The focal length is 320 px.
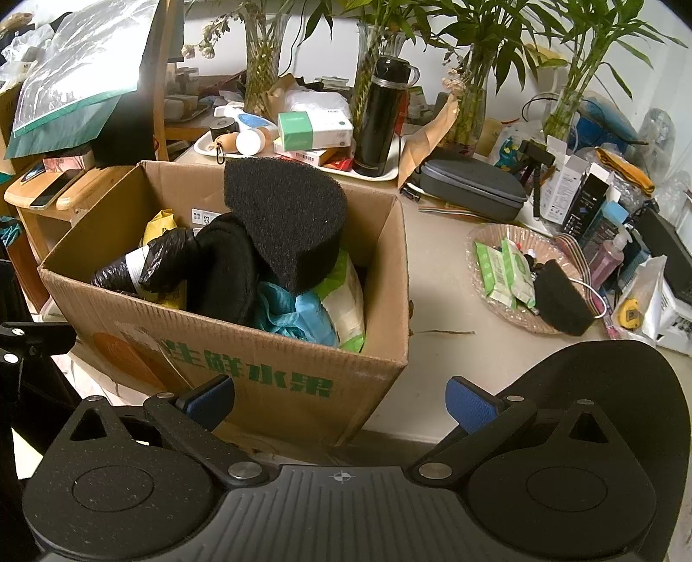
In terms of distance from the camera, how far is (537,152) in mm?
541

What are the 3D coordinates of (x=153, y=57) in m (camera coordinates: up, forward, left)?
(0.616, 0.540, 0.476)

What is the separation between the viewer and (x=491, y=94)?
897 mm

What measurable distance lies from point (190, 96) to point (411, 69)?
2.878 ft

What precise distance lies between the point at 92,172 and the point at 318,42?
0.894 metres

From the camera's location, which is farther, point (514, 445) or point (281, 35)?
point (281, 35)

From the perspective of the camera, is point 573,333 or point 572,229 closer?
point 573,333

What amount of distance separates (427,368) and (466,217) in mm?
343

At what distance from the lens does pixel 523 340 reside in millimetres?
399

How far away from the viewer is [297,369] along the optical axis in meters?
0.176

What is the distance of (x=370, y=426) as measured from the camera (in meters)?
0.310

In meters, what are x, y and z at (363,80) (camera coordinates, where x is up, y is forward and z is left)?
(0.462, 0.565, -0.045)

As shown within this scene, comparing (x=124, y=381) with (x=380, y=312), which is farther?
(x=124, y=381)

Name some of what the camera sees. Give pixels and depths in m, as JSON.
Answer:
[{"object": "woven basket", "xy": [482, 237], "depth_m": 0.506}, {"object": "open cardboard box", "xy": [303, 368], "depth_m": 0.175}, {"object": "black thermos", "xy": [381, 117], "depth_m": 0.506}, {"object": "grey case", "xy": [472, 186], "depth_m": 0.508}, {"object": "black plastic-wrapped roll", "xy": [139, 264], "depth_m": 0.204}, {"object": "black cushion", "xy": [229, 277], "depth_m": 0.234}]

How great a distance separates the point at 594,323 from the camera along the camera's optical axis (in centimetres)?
43.9

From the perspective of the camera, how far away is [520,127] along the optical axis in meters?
0.619

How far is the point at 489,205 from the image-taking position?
52.1 cm

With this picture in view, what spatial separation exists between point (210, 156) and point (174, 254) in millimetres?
472
